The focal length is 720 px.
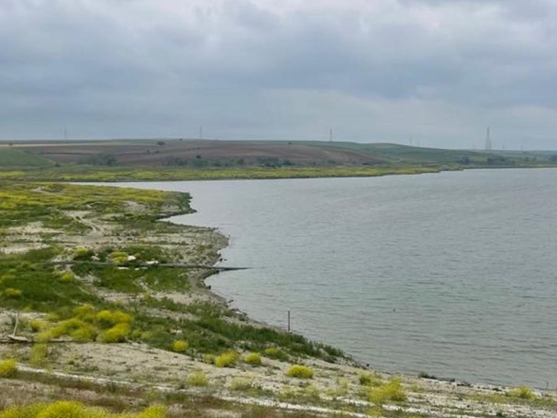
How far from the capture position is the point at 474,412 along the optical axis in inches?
748

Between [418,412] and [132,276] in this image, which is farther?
[132,276]

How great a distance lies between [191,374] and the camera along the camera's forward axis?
2262 centimetres

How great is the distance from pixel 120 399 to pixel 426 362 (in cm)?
1530

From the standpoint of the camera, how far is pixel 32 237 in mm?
59421

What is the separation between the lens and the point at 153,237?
213 ft

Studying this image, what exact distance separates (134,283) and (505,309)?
20799 millimetres

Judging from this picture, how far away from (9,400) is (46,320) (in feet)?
45.0

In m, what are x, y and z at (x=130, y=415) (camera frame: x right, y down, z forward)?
(-3.05, 4.28, 15.14)

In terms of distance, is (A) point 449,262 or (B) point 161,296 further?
(A) point 449,262

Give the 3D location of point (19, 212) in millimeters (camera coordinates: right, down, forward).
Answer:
(-28078, 334, 79211)

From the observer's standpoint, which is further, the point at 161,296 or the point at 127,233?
the point at 127,233

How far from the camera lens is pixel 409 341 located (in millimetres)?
32404

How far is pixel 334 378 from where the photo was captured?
2397 cm

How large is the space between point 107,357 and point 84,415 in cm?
976

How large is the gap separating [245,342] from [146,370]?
23.6ft

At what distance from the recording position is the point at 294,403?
62.5 feet

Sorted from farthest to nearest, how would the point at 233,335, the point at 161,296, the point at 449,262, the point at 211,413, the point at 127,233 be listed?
the point at 127,233 > the point at 449,262 > the point at 161,296 > the point at 233,335 > the point at 211,413

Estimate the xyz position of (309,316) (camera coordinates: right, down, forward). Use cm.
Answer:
(163, 564, 3787)

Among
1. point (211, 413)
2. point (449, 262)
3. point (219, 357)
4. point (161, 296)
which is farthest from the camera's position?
point (449, 262)

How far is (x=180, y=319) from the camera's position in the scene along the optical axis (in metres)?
32.4

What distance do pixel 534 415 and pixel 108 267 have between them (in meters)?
31.9

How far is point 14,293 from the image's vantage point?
112 ft
